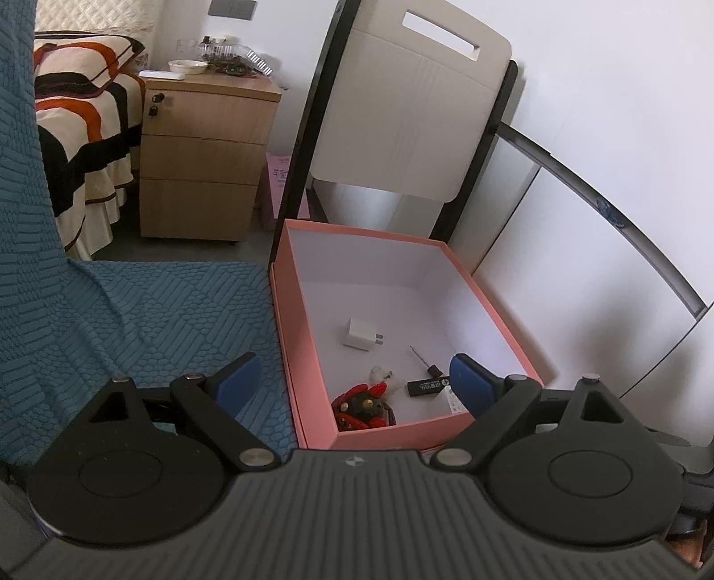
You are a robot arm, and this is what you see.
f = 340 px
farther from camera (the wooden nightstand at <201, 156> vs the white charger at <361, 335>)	the wooden nightstand
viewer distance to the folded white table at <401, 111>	46.7 cm
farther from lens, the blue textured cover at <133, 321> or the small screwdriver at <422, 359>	the small screwdriver
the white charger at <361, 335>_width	4.2 cm
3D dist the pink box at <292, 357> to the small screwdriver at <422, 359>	22.7 cm
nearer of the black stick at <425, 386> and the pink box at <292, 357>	the pink box
